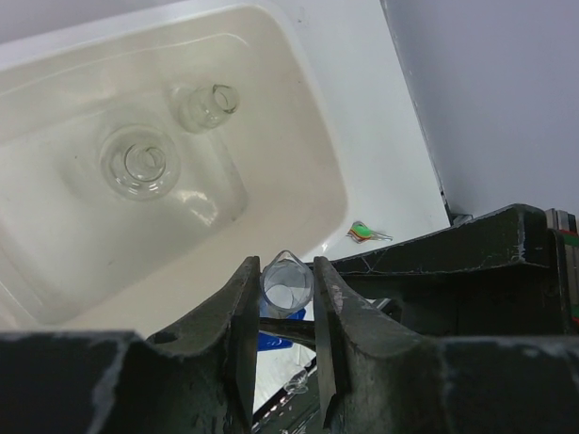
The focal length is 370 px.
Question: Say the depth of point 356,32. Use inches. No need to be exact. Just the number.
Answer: 23

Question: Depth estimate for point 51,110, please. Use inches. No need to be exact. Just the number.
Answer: 13

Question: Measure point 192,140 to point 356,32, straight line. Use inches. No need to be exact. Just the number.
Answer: 13

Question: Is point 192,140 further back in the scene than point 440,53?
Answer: no

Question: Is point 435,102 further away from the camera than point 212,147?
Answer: yes

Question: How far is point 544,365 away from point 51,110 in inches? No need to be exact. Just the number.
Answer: 15

